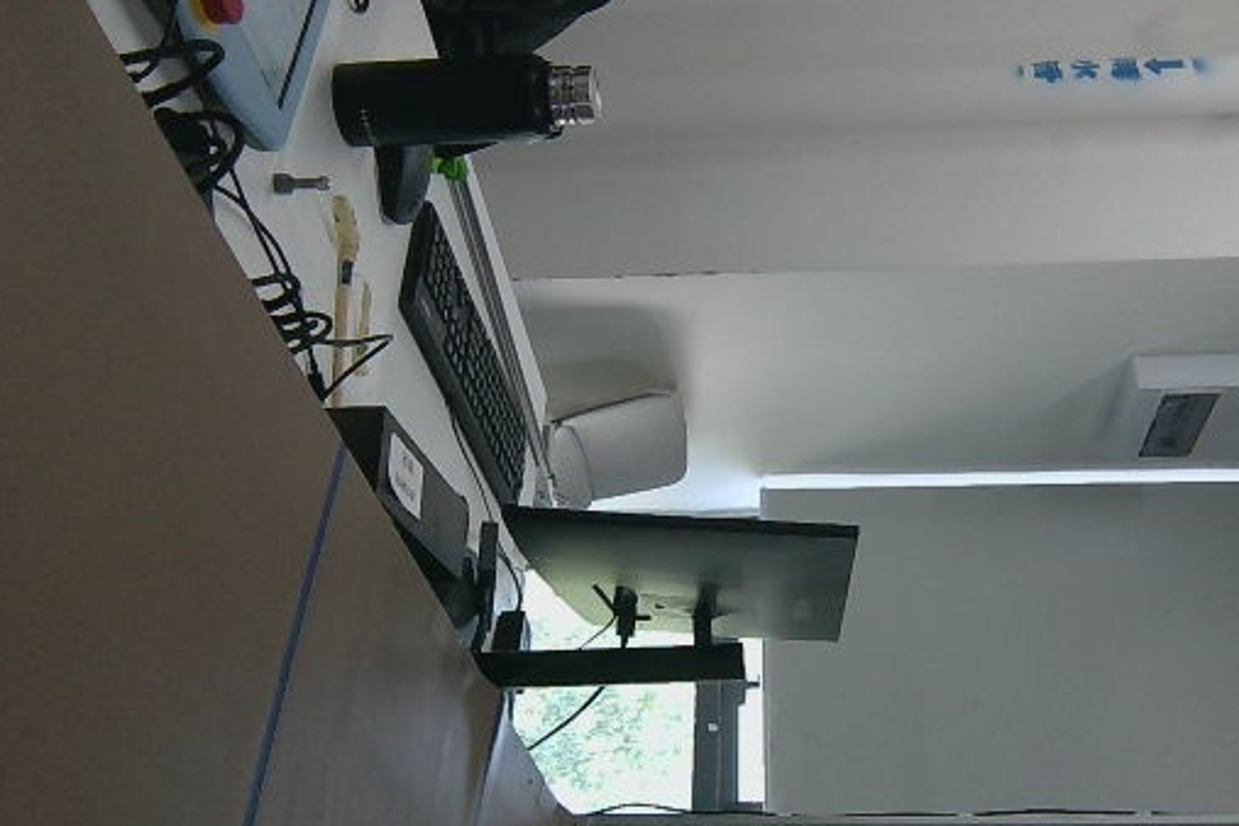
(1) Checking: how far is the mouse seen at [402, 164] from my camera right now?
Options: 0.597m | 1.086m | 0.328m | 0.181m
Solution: 1.086m
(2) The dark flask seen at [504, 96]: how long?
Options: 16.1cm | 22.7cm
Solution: 22.7cm
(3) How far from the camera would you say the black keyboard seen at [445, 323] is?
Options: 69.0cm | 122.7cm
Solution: 122.7cm
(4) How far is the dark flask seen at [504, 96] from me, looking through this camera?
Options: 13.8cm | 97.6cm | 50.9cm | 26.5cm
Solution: 97.6cm
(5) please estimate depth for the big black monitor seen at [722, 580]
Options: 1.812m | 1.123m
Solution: 1.123m
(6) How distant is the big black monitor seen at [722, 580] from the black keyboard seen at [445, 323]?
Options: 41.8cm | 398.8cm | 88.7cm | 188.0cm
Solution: 41.8cm
